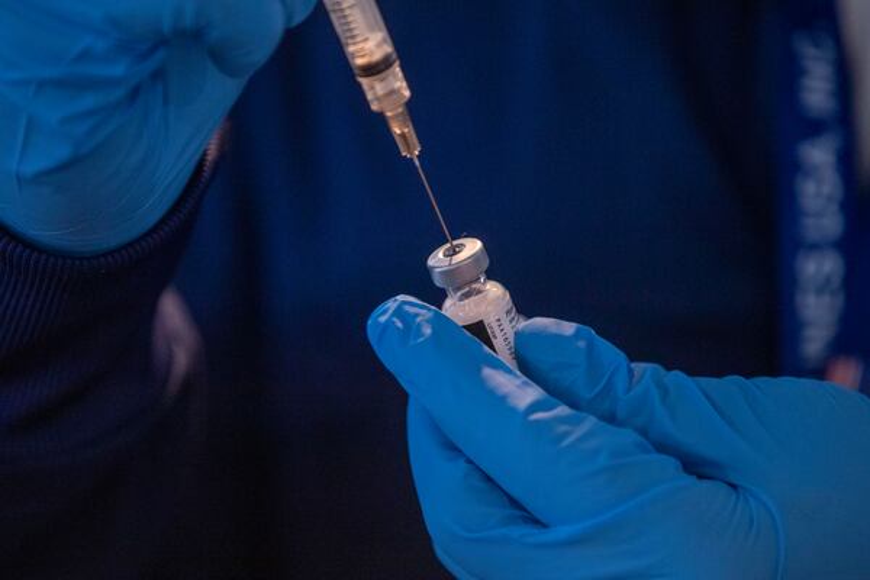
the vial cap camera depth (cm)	32.9
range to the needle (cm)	34.6
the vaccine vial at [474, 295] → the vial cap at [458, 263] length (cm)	1.8
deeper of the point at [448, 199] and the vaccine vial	point at [448, 199]
